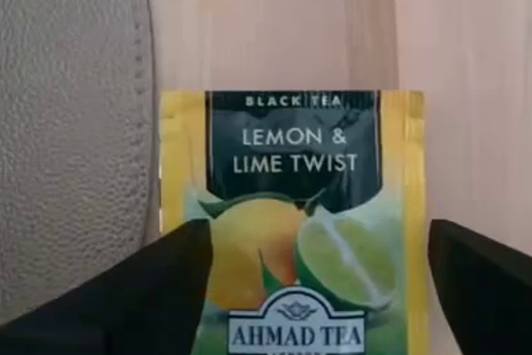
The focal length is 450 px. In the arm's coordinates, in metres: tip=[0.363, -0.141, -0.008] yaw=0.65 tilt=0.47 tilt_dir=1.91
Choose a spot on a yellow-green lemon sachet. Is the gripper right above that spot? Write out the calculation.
Yellow-green lemon sachet: pixel (296, 248)
Going straight down, the gripper lands at: (322, 242)
Gap right in the picture ≈ -0.007 m
Gap up in the picture ≈ -0.001 m
Picture right, in the arm's axes = (cos(yaw), sin(yaw)) = (cos(0.65), sin(0.65)) = (0.796, 0.605)
Picture up, in the arm's axes = (-sin(yaw), cos(yaw)) = (-0.605, 0.796)
Move = gap right × picture right + gap up × picture up = -0.007 × (0.796, 0.605) + (-0.001) × (-0.605, 0.796) = (-0.005, -0.005) m
New position = tip + move = (0.363, -0.141) + (-0.005, -0.005) = (0.358, -0.146) m
Distance to move = √((-0.005)² + (-0.005)²) = 0.007 m
Lined up (within 0.02 m)? 0.007 < 0.02, so yes
